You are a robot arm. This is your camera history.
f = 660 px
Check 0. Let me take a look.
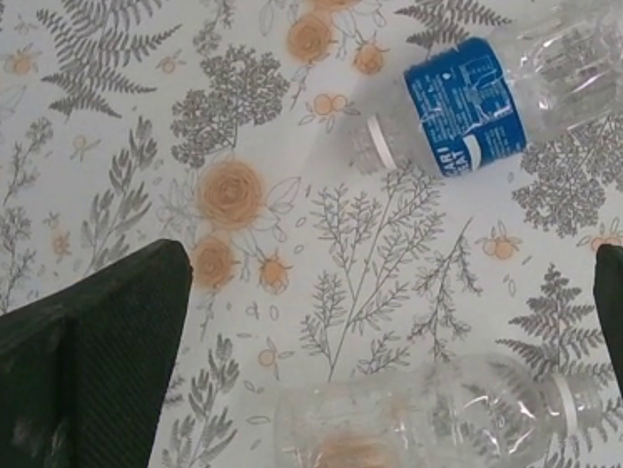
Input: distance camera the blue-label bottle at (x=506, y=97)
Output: 309 mm.
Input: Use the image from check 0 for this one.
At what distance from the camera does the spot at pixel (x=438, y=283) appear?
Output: 372 mm.
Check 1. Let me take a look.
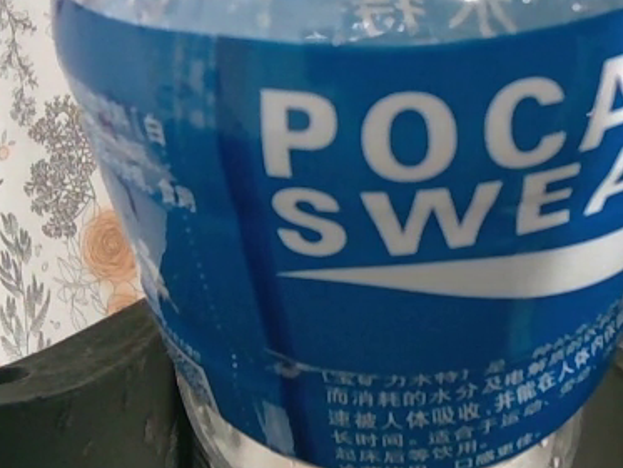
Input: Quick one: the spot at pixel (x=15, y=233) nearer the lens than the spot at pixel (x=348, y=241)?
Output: No.
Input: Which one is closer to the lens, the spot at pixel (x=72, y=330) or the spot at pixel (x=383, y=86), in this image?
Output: The spot at pixel (x=383, y=86).
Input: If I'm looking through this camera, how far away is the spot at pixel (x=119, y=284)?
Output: 384 mm.
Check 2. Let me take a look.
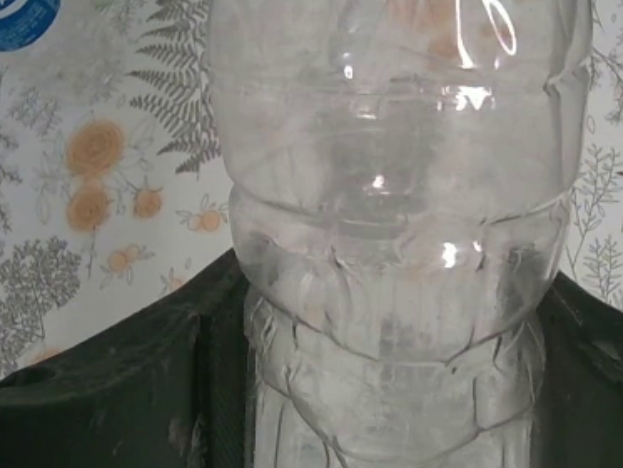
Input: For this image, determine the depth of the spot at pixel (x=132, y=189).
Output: 422 mm.
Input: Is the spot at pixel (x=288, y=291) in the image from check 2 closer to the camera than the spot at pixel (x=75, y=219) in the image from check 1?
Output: Yes.
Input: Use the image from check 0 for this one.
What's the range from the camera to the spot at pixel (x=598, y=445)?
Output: 349 mm.
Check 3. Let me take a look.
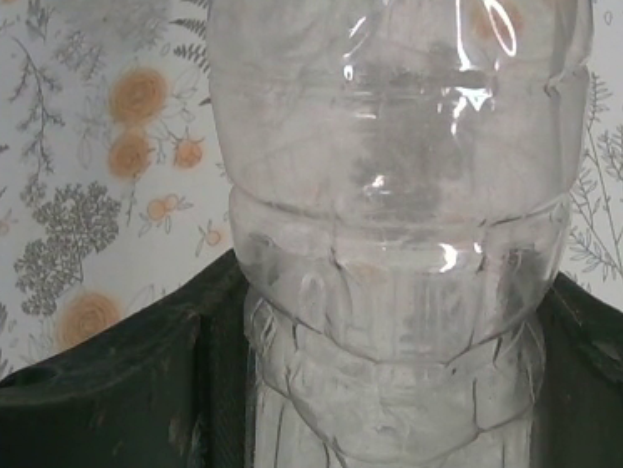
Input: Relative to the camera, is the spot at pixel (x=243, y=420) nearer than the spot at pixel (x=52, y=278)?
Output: Yes.
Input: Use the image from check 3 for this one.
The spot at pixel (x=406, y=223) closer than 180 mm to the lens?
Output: Yes.
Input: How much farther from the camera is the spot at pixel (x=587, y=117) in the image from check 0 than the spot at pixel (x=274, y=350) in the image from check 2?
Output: 257 mm.
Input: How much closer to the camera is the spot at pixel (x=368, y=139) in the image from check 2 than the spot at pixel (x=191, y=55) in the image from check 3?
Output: 345 mm.
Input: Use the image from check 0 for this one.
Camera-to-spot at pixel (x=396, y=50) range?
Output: 383 mm.
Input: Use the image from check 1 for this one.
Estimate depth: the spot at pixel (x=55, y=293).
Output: 399 mm.
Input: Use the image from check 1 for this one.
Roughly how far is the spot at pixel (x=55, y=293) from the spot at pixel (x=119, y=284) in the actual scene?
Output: 42 mm.
